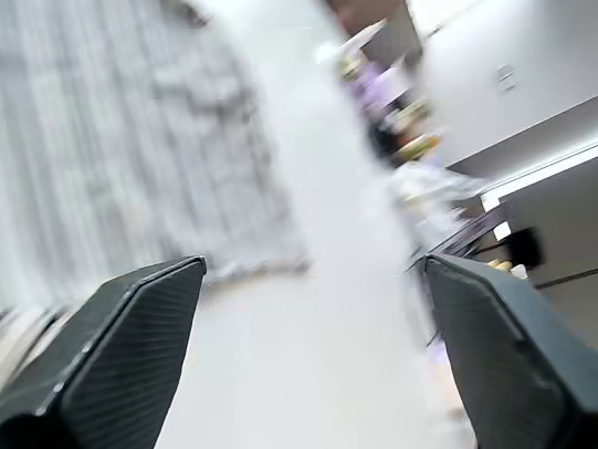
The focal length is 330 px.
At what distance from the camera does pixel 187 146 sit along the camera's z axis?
28.3 cm

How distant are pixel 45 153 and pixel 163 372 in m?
0.173

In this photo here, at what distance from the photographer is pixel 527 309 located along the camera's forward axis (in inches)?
2.35

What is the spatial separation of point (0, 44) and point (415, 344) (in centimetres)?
57.8

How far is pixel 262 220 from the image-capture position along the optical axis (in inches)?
12.90

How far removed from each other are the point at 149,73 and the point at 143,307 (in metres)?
0.262

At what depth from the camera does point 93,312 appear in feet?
0.219

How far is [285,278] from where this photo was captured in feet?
1.069

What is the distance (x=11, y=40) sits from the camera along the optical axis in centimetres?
19.9

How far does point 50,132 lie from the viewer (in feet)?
0.655

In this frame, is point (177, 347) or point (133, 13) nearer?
point (177, 347)

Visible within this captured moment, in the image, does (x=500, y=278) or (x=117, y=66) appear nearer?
(x=500, y=278)

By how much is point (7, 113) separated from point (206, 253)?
5.29 inches

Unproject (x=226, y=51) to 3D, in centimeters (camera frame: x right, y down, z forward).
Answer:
(-7.9, -18.8, 38.4)

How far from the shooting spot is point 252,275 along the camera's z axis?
0.952ft

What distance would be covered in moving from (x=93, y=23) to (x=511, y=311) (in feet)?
1.008

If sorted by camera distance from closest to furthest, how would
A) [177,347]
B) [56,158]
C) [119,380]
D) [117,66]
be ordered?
1. [119,380]
2. [177,347]
3. [56,158]
4. [117,66]

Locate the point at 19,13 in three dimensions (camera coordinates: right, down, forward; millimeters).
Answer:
(-163, -123, 209)

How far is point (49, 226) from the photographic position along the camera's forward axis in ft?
0.595

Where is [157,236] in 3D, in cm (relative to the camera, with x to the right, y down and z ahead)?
(-9.3, 0.8, 22.9)

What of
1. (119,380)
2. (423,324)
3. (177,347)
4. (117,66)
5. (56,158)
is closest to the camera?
(119,380)

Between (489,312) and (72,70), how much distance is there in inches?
10.47

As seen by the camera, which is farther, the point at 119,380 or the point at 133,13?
the point at 133,13
